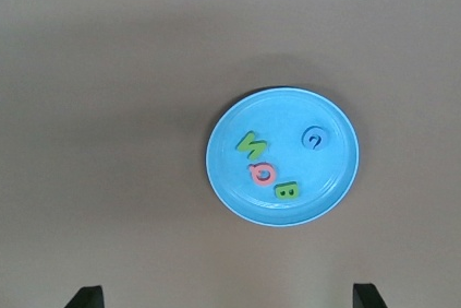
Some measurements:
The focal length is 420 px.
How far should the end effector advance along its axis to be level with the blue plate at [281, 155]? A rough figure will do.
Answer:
16 in more.
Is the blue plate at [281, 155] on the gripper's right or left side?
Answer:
Hmm, right.
